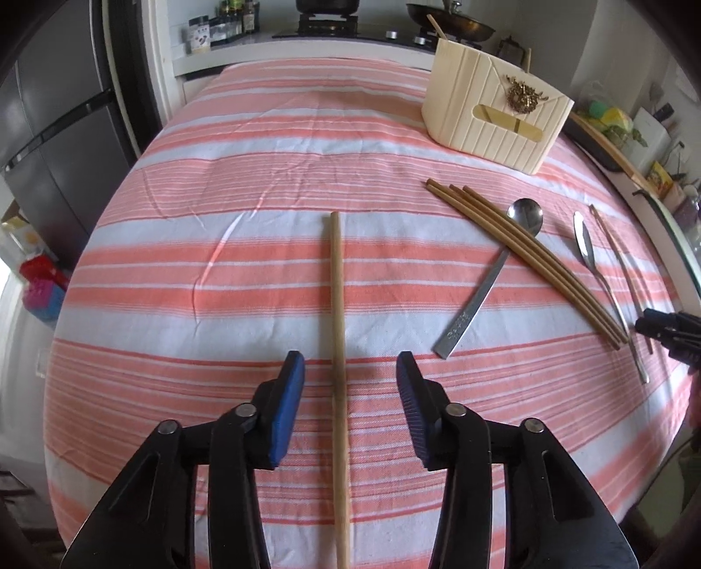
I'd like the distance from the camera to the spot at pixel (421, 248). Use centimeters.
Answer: 17.9 centimeters
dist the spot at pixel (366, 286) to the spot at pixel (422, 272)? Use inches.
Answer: 1.5 inches
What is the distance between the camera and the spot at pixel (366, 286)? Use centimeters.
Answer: 15.8 centimeters
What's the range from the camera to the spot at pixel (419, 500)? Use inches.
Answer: 3.8 inches
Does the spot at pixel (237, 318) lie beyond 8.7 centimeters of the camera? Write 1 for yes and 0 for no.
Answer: 1
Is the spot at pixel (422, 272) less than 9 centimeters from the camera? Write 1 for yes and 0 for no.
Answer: 0
